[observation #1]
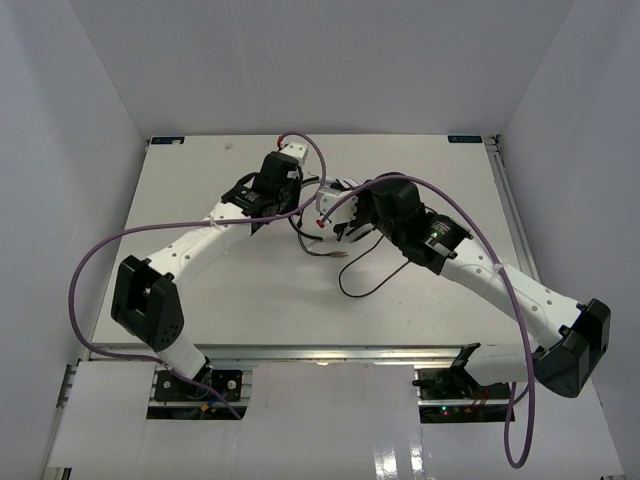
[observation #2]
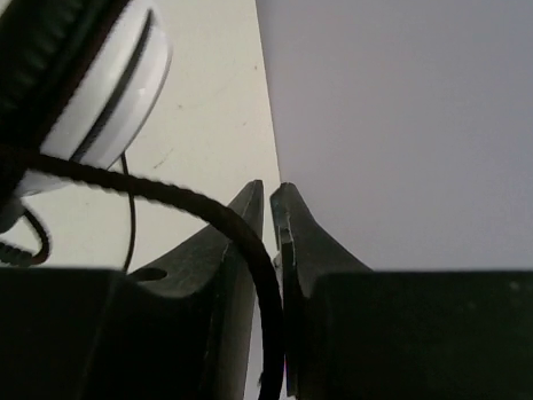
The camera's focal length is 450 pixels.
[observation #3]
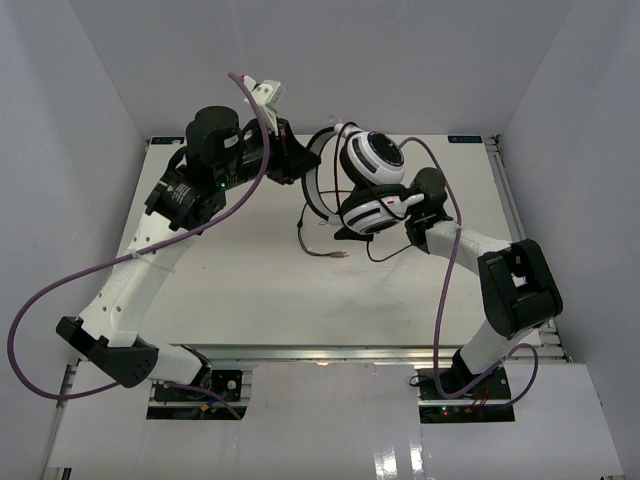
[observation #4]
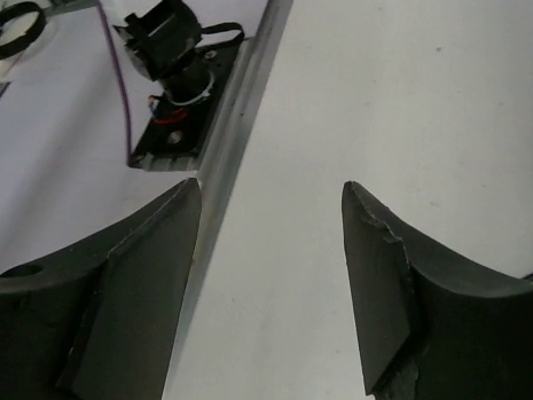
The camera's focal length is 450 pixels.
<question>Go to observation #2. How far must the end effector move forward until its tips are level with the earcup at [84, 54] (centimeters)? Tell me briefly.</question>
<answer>Roughly 2.5 cm ahead of the tips.</answer>
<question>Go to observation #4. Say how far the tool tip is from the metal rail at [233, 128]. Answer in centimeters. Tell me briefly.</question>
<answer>I estimate 39.6 cm.</answer>
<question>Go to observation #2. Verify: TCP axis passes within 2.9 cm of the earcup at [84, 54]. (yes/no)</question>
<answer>no</answer>
